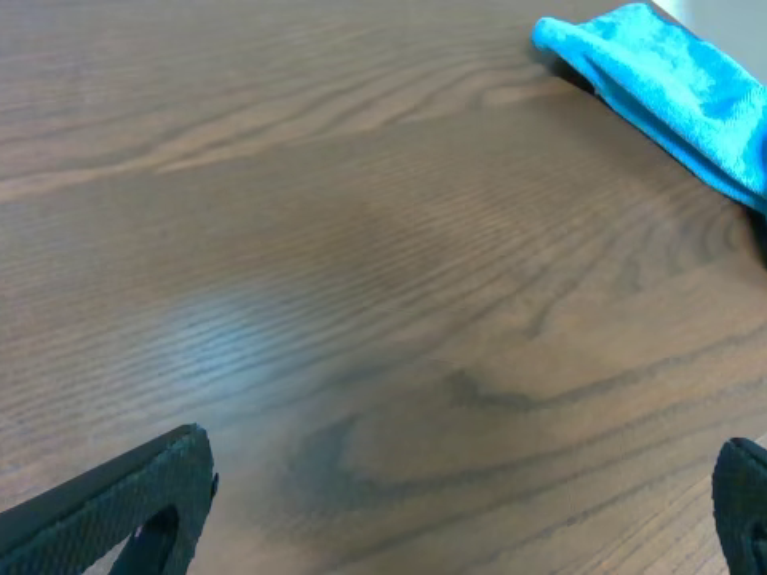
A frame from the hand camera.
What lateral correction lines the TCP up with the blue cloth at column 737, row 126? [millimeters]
196 millimetres to the right.

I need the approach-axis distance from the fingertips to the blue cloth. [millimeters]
312 millimetres.

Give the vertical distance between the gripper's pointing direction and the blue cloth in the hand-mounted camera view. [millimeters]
21 millimetres up.

